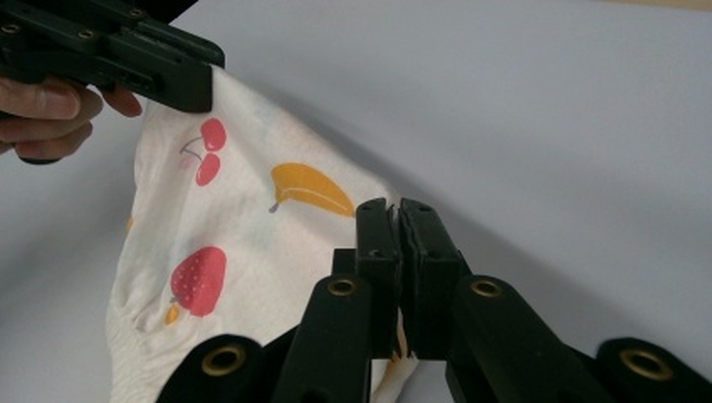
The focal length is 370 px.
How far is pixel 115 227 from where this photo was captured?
25.3cm

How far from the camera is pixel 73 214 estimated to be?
28.3cm

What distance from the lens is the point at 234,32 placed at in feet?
1.20

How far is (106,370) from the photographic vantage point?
186 mm

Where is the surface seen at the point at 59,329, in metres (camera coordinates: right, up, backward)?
(-0.176, -0.076, -0.216)

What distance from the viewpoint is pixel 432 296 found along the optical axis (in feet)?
0.24

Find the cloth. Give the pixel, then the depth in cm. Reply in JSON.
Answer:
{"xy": [242, 227], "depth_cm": 14.7}

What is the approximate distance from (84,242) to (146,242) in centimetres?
11.9

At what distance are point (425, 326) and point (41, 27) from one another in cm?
18.4

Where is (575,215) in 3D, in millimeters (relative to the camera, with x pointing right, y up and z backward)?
(89, -5, -146)

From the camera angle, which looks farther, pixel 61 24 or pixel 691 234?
pixel 61 24

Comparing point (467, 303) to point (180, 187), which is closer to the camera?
point (467, 303)

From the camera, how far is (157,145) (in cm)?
17.7

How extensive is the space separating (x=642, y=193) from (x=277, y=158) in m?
0.14

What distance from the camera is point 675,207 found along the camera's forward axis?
0.444ft

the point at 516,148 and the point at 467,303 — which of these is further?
the point at 516,148

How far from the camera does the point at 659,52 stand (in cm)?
17.6

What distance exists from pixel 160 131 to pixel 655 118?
0.23 meters
